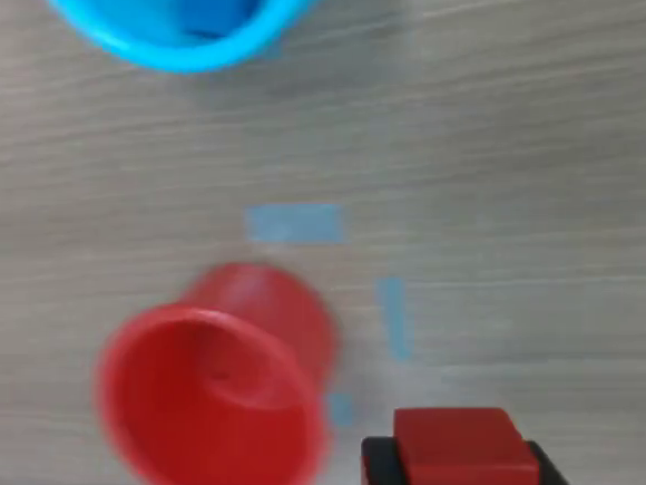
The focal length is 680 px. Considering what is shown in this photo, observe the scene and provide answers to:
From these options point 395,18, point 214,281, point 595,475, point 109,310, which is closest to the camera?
point 395,18

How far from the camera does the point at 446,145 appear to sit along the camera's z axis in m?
0.29

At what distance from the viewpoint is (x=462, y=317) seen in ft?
1.02

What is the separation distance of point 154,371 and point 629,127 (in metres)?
0.23

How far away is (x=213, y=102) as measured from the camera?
0.30 metres

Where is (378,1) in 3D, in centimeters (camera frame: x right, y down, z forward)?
(2.2, -9.6, 27.3)

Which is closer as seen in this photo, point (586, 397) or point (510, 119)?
point (510, 119)

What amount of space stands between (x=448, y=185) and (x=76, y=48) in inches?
6.92

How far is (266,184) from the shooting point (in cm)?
31.0

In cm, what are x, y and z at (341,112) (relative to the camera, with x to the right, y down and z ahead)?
(0.8, -5.6, 29.1)

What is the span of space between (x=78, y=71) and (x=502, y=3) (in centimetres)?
18.6

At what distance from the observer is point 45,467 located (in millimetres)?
397

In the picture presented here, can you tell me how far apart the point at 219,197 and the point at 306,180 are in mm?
43

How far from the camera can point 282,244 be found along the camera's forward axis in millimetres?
318

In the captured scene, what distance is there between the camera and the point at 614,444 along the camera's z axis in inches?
12.55

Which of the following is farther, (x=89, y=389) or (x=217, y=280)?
(x=89, y=389)

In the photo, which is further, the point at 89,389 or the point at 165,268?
the point at 89,389

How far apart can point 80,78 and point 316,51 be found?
0.11 metres

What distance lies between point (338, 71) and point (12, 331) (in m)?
0.23

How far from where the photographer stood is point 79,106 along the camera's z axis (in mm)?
315

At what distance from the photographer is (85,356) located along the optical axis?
36.4cm

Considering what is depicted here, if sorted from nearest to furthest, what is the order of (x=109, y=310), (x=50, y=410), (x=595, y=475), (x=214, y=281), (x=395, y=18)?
(x=395, y=18)
(x=214, y=281)
(x=595, y=475)
(x=109, y=310)
(x=50, y=410)

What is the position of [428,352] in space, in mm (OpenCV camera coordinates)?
(50, 52, 322)
